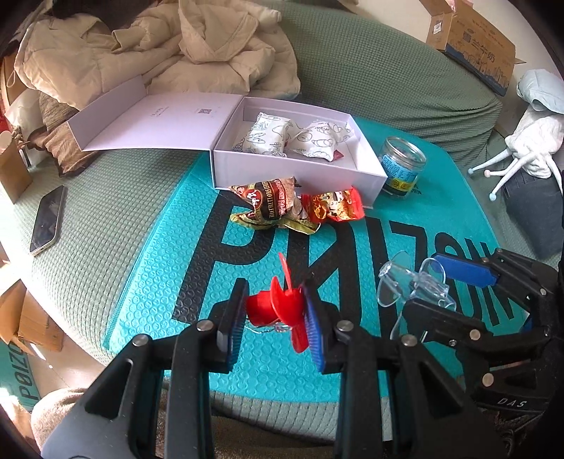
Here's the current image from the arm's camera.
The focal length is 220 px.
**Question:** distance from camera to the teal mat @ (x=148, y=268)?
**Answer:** Roughly 19.0 centimetres.

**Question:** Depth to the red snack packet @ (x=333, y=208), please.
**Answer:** Estimated at 24.8 centimetres.

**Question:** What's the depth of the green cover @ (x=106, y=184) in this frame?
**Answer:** It's 26.9 centimetres away.

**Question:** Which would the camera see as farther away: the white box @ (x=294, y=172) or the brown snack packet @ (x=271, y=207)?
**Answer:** The white box.

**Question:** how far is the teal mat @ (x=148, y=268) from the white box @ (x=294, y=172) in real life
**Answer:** roughly 19.5 centimetres

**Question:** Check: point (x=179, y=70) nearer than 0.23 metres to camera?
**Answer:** no

